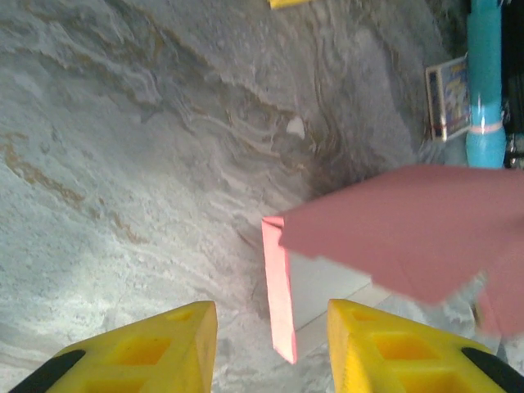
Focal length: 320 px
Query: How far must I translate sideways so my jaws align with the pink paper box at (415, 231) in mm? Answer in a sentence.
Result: The lateral shift required before the jaws line up with the pink paper box is 83 mm to the right.
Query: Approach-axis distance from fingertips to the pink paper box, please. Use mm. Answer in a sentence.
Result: The forward offset of the pink paper box from the gripper's fingertips along the approach axis is 88 mm.
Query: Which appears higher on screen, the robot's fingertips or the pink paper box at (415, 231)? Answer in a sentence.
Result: The pink paper box at (415, 231) is higher in the image.
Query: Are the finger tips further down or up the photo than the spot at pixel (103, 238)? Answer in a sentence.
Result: In the photo, the finger tips appear further down.
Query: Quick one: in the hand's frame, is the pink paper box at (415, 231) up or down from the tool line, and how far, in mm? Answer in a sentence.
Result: The up/down offset of the pink paper box at (415, 231) from the tool axis, in the gripper's own frame, is 24 mm down.
